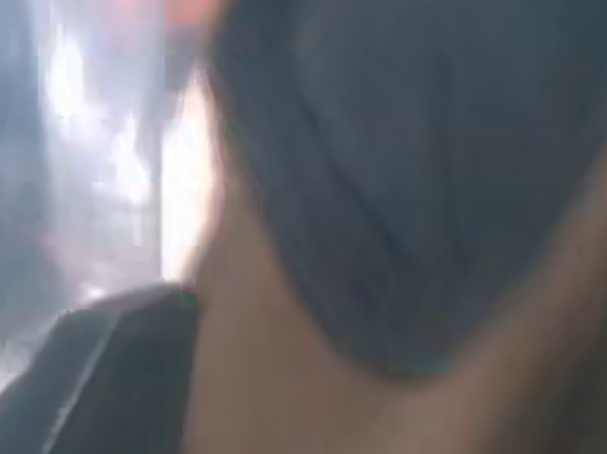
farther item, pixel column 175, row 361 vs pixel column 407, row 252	pixel column 407, row 252
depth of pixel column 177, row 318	10 cm
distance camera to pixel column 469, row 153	11 cm
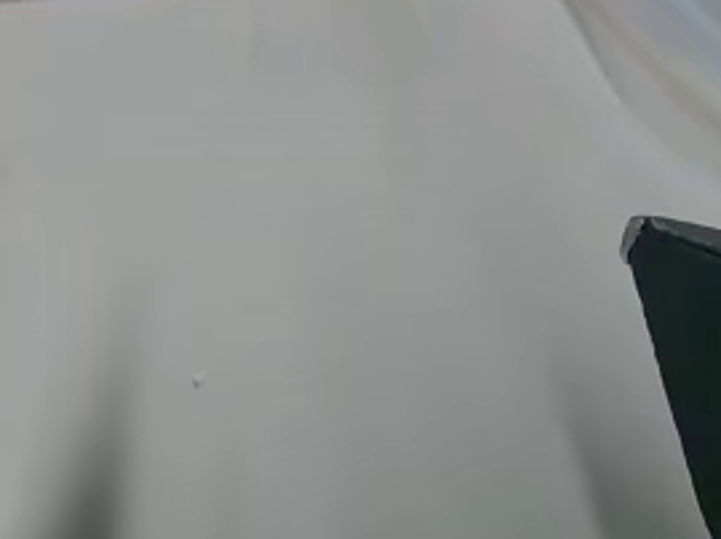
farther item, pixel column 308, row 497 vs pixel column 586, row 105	pixel column 586, row 105
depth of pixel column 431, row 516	16 cm
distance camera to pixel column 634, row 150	24 cm
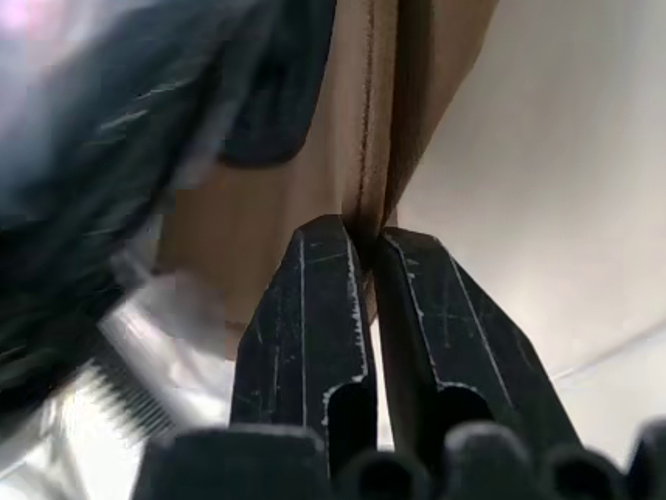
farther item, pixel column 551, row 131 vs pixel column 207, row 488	pixel column 551, row 131
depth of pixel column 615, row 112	17 cm
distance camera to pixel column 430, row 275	8 cm
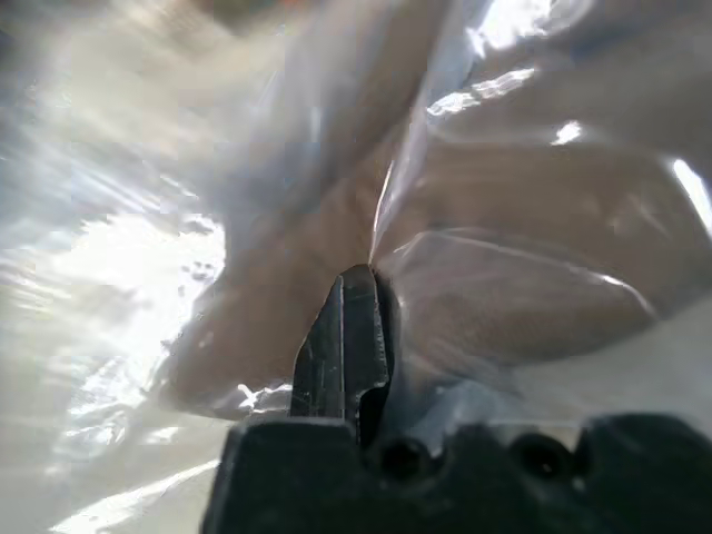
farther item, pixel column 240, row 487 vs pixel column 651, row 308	pixel column 651, row 308
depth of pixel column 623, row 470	5 cm
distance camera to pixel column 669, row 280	13 cm
